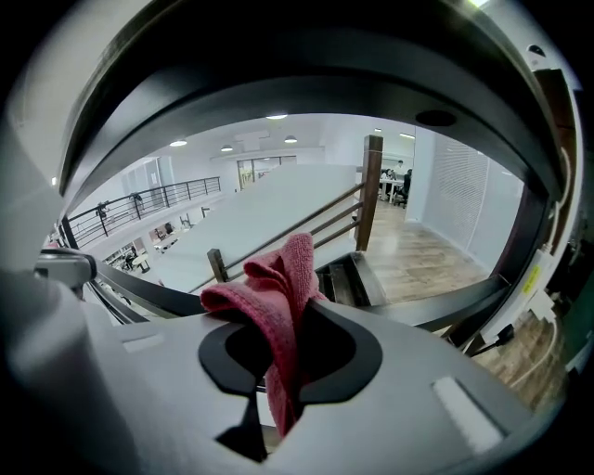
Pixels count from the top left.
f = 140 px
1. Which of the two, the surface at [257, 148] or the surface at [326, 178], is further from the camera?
the surface at [257, 148]
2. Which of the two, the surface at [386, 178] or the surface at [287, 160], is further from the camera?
the surface at [287, 160]
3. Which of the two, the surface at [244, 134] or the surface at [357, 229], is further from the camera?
the surface at [244, 134]
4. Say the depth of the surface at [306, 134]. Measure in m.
4.9 m
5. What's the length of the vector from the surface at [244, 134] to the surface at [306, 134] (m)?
2.4 m
